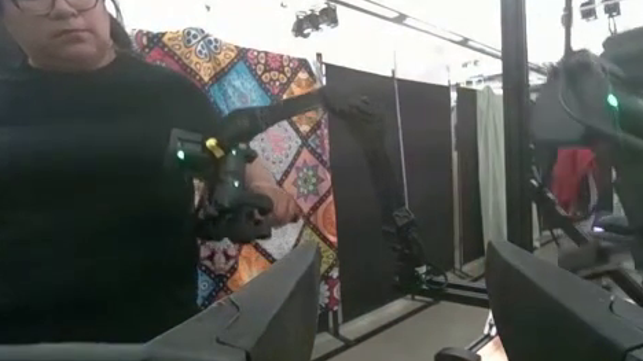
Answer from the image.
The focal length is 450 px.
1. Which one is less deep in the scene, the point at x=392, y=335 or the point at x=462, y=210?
Pretty sure it's the point at x=392, y=335.
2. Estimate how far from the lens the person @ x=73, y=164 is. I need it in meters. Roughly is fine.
I'd estimate 0.7 m.
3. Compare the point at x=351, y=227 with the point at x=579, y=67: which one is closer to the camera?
The closer one is the point at x=579, y=67.
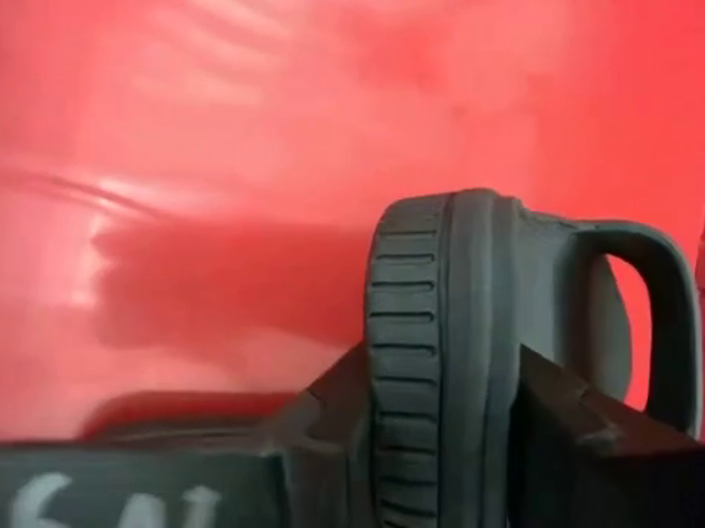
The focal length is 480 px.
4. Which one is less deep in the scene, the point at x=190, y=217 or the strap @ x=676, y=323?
Pretty sure it's the strap @ x=676, y=323.
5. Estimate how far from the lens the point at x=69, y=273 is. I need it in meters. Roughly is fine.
I'd estimate 0.2 m.
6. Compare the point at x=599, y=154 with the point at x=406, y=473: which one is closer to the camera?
The closer one is the point at x=406, y=473.
